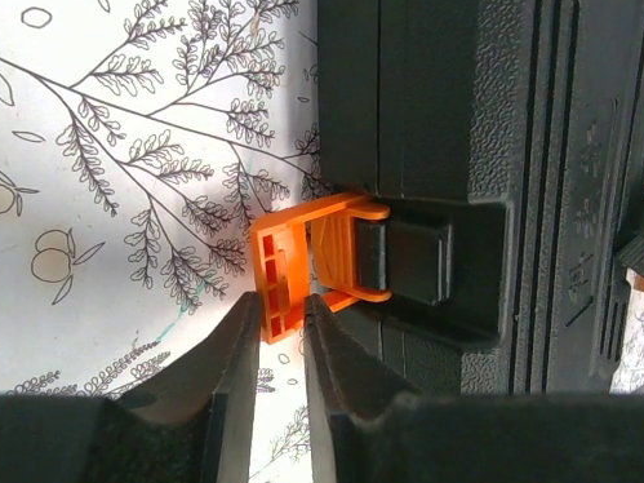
Is the distance from the camera to point (214, 344) smaller than the distance from the camera to point (430, 136)?
Yes
Depth-wise, how much farther is point (596, 251) than point (253, 304)? No need to be exact. Say it as you would aloud.
Six centimetres
does point (71, 109) exceed 6.7 centimetres in distance from the camera
Yes
Need depth of point (607, 226) from the camera. No need to be exact. Say it as you would aloud.
Nineteen centimetres
What's the camera depth reading for point (292, 273)? No need to be exact. Say it as you would aloud.
Fifteen centimetres
